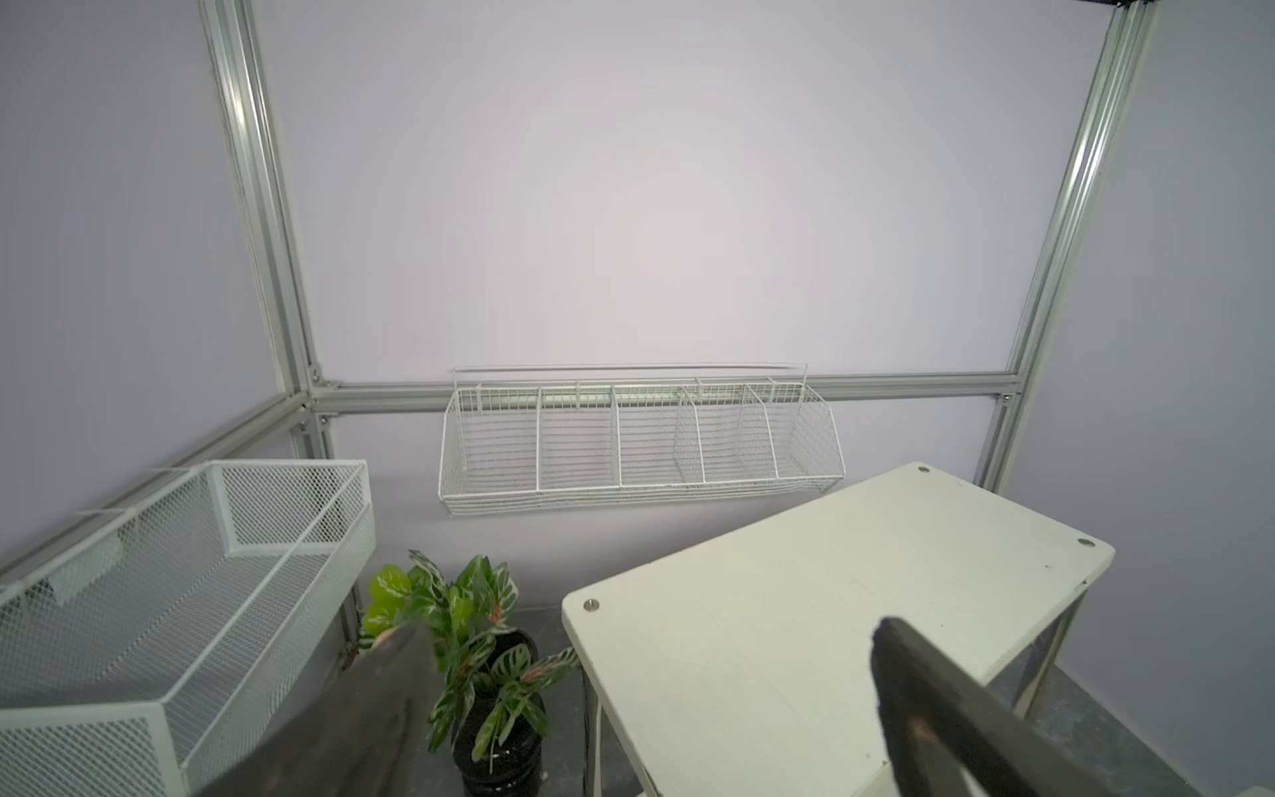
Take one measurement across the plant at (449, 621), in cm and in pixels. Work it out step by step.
Real size ≈ 17.4 cm
Endpoints: (413, 566), (515, 722)
Size in pixels = sqrt((515 - 413)^2 + (722 - 566)^2) = 186 px
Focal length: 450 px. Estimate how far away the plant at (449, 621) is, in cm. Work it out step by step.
Distance from the camera = focal length * real size / size in pixels = 450 * 17.4 / 186 = 42.1 cm
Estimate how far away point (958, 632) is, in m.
0.33
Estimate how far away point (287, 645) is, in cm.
33.2
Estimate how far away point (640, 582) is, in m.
0.37
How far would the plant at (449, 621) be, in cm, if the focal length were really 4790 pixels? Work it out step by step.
Distance from the camera = focal length * real size / size in pixels = 4790 * 17.4 / 186 = 448.1 cm
